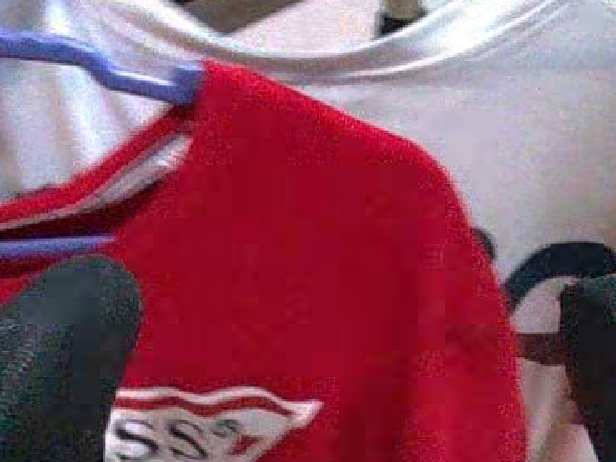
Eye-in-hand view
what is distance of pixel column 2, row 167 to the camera 33.8 cm
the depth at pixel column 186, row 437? 31.4 cm
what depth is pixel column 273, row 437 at 31.2 cm
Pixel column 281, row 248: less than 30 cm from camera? Yes
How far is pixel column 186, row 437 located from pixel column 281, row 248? 12.6 cm
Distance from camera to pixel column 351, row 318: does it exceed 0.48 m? No
